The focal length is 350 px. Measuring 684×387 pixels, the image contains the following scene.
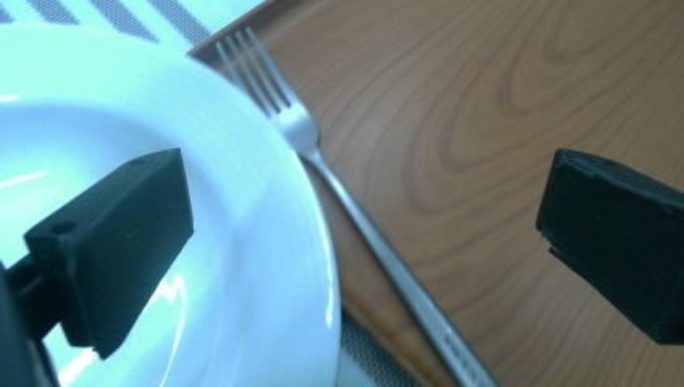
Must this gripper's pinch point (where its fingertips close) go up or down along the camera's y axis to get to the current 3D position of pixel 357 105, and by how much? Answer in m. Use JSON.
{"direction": "up", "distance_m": 0.039}

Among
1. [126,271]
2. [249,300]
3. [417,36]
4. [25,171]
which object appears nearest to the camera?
[126,271]

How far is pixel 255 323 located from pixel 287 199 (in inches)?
1.68

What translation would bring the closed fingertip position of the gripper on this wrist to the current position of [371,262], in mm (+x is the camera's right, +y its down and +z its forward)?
(8, 33, 40)

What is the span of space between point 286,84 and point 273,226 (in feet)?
0.267

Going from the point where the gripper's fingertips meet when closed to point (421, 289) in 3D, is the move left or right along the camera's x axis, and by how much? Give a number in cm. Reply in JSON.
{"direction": "right", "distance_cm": 2.8}

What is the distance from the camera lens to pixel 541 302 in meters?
0.150

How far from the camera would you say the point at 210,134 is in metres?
0.132

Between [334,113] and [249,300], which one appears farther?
[334,113]

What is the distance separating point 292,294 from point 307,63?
0.117m

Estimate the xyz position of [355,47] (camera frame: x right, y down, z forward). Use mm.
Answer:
(7, -77, 183)

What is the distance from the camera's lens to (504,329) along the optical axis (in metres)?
0.144

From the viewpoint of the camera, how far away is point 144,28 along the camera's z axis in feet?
0.579

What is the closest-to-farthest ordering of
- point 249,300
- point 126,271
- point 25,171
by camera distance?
point 126,271, point 249,300, point 25,171

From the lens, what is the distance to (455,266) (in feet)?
0.495

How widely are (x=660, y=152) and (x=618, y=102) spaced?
3.3cm

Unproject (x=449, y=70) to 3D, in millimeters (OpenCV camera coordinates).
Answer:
(56, -65, 184)

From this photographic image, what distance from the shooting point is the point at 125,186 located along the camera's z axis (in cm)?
6.7

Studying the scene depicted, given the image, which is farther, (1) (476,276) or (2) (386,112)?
(2) (386,112)

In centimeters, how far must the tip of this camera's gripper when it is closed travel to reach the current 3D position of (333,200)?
4.9

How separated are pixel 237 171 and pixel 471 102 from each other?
0.122 m

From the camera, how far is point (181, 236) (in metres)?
0.082

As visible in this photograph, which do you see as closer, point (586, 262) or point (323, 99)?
point (586, 262)

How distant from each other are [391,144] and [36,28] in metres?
0.147

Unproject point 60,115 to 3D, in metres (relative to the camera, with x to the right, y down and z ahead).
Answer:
(-0.109, -0.030, 0.134)

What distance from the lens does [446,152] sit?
16.8cm

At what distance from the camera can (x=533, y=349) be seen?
0.470 ft
